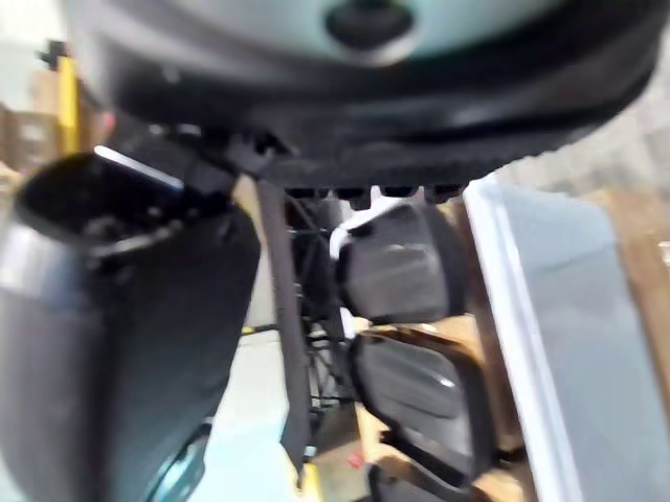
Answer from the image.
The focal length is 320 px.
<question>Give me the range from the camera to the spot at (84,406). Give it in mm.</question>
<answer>53</answer>
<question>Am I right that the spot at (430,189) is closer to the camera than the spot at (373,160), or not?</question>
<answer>no</answer>
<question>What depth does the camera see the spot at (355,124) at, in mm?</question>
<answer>48</answer>
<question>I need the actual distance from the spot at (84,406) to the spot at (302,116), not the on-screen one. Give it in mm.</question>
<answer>60</answer>
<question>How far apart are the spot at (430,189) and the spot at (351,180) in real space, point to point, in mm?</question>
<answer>26</answer>
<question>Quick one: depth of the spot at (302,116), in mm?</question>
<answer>46</answer>
